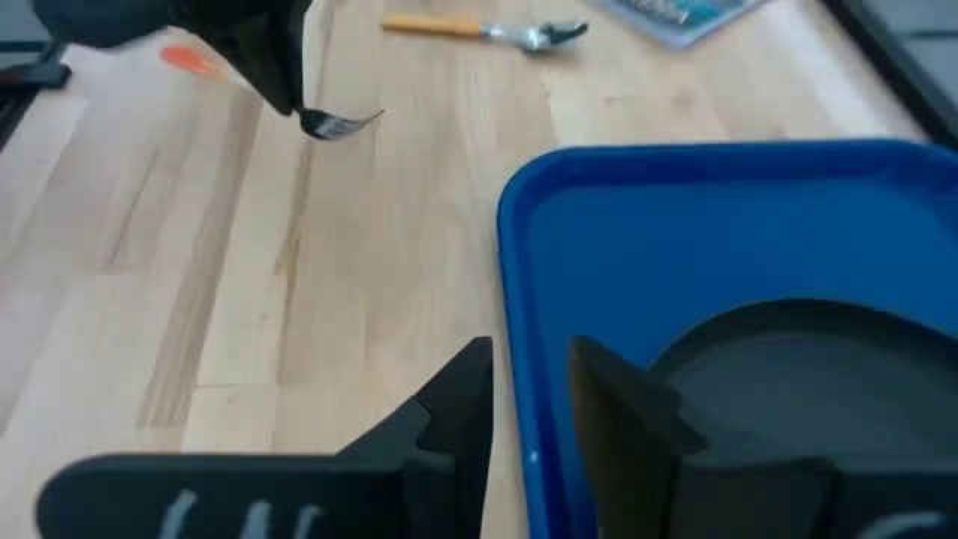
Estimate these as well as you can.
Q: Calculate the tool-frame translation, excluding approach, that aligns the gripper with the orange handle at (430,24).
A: Left 5.8 cm and up 11.3 cm
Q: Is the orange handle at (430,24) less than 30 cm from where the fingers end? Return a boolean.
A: False
